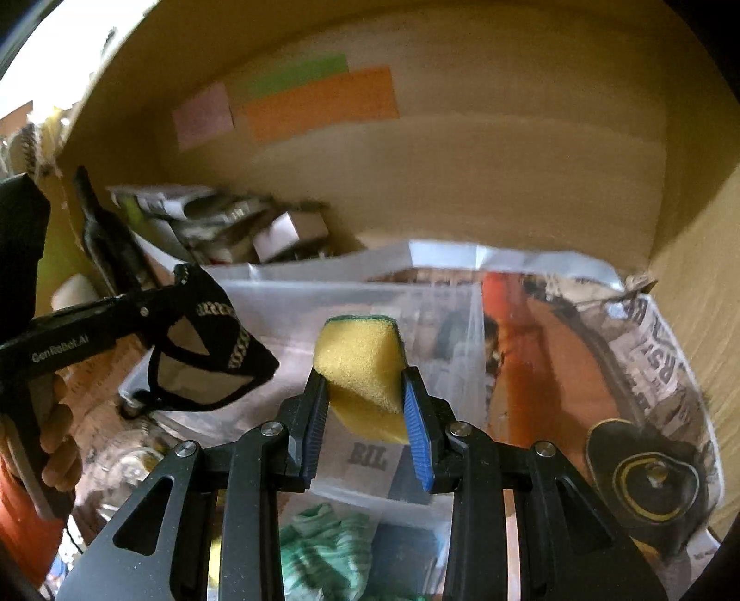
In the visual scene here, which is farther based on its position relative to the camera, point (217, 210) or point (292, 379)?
point (217, 210)

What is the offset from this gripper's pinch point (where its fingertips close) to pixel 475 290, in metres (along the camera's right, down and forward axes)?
(0.082, -0.049, 0.069)

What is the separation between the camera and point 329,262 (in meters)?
0.29

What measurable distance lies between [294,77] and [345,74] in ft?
0.22

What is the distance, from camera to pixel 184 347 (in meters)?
0.16

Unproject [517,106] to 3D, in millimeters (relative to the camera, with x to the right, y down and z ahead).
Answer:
(151, -196, 197)

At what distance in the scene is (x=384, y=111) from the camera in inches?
9.95

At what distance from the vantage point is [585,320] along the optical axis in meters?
0.25

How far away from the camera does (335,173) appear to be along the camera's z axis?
0.32 meters

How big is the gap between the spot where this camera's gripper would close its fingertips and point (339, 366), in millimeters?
28

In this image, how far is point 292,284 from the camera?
246mm

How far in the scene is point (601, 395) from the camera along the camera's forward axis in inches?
6.73

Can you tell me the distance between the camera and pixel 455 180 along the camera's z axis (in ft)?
0.91

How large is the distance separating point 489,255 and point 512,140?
0.14 meters

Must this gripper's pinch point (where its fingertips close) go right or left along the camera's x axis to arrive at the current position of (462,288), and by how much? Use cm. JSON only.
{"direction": "right", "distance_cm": 7.3}

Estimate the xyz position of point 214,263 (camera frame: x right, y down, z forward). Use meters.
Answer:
(-0.190, -0.056, 0.328)

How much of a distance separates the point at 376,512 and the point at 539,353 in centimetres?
19.3

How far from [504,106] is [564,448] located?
30.4cm

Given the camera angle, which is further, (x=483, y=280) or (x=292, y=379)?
(x=483, y=280)

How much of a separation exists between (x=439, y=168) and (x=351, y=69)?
150 millimetres

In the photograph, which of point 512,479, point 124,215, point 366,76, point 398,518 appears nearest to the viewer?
point 512,479

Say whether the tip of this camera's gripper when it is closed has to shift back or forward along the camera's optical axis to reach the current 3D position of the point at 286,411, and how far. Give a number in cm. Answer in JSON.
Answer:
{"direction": "back", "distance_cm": 3.9}

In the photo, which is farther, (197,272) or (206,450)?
(197,272)

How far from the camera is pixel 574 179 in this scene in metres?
0.21

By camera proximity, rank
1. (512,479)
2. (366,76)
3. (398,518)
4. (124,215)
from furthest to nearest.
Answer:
(124,215) > (366,76) > (398,518) > (512,479)

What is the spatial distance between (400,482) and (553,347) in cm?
18.7

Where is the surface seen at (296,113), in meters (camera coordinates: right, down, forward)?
(-0.081, -0.236, 0.284)
